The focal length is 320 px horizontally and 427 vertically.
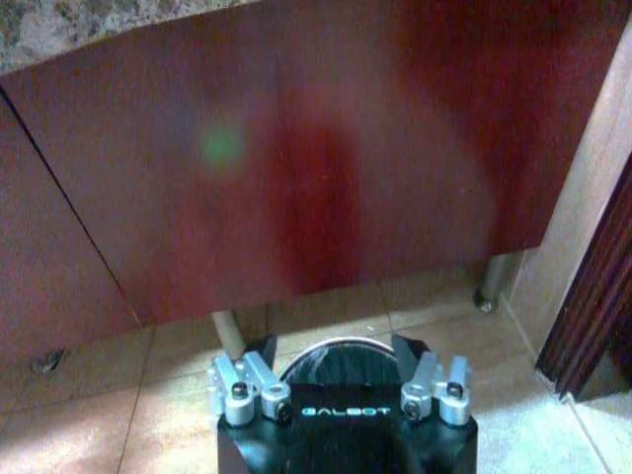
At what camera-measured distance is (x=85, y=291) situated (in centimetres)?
52.8

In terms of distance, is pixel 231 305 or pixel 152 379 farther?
pixel 152 379

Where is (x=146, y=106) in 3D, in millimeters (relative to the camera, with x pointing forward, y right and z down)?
(398, -213, -127)

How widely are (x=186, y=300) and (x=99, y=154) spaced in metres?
0.224

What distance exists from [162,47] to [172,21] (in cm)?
2.7

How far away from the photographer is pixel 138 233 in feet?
1.594

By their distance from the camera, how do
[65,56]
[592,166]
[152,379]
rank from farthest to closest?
[152,379]
[592,166]
[65,56]

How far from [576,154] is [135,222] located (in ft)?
2.257

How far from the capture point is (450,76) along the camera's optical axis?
42.3cm

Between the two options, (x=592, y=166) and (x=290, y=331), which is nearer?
(x=592, y=166)

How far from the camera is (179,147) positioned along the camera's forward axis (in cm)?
42.8

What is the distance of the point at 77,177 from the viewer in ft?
1.416

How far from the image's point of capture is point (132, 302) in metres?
0.550

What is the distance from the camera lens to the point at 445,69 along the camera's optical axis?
418mm

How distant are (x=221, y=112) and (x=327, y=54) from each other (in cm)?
14.4

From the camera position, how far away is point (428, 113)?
445 mm

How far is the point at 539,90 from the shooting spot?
0.447 meters

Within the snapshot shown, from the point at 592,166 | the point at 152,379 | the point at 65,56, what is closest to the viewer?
the point at 65,56

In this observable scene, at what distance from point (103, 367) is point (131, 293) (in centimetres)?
34.8

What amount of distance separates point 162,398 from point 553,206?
83.0 cm

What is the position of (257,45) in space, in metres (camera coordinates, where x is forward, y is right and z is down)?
(0.379, -0.072, -0.174)

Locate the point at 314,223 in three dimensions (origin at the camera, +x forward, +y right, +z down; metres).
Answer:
(0.514, -0.006, -0.023)

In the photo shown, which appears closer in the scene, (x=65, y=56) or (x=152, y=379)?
(x=65, y=56)
